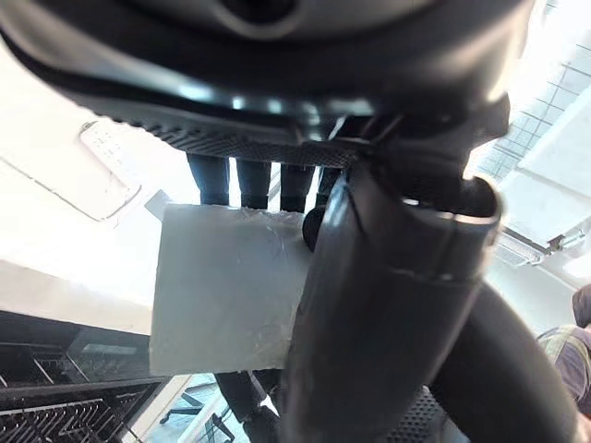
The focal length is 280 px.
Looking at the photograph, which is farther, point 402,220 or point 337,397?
point 337,397

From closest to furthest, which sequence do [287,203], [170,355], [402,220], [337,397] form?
[402,220]
[337,397]
[170,355]
[287,203]

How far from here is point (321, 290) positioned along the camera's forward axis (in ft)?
0.213

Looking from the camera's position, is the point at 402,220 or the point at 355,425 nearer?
the point at 402,220

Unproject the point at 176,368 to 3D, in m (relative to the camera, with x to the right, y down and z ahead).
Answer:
(-0.045, 0.046, 0.096)

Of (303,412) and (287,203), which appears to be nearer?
(303,412)

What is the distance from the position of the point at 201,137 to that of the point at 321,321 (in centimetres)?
4.9

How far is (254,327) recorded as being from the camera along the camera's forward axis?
9.6 cm

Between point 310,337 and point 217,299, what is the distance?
41mm

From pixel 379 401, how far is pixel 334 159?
5.8cm

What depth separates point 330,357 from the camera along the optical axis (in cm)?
6.6

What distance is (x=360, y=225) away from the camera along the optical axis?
0.054 meters

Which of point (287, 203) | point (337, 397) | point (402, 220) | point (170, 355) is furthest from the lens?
point (287, 203)

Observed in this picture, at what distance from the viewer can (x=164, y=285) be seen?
0.308 feet

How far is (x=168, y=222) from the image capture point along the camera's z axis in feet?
0.343

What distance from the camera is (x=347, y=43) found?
0.138ft

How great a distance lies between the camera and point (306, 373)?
0.238ft

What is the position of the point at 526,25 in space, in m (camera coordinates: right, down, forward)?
(0.034, -0.032, 0.043)

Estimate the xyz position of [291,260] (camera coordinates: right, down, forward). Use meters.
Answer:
(-0.006, 0.010, 0.101)

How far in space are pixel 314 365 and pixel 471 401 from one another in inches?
1.47

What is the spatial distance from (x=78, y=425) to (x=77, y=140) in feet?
2.055

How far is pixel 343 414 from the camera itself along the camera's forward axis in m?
0.071
